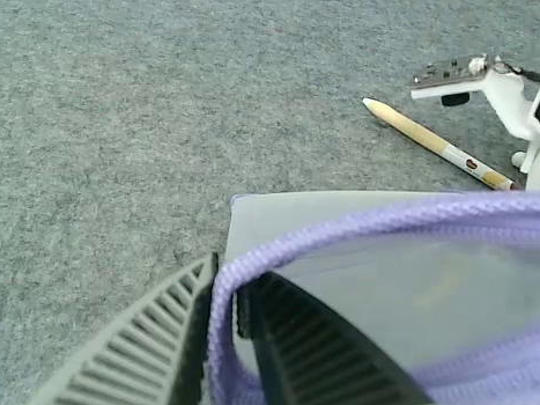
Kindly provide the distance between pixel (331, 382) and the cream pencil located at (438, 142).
30.8 centimetres
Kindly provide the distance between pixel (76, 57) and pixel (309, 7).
20.5 centimetres
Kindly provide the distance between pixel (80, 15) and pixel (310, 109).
19.4 centimetres
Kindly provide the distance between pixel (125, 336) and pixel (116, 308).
17.4 centimetres
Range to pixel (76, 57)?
37.2 centimetres
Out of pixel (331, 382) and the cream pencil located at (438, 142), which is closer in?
pixel (331, 382)
